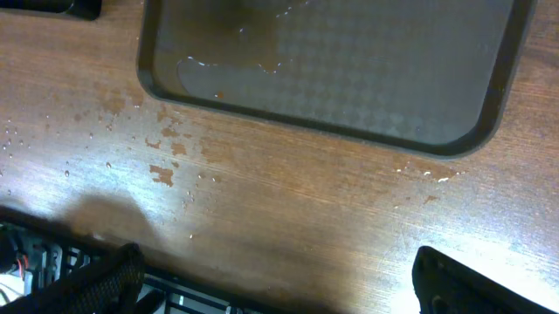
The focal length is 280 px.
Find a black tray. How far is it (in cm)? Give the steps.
Location: (390, 74)
Endpoints: (139, 79), (511, 79)
Size in pixels = 511 - 139 = 372 px
True size ~ 42.3 cm
Depth = focal length * true size / size in pixels = 280 * 42.3 / 372 = 31.8 cm
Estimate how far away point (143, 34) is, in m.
0.372
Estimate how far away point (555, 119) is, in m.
0.267
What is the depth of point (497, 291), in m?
0.064
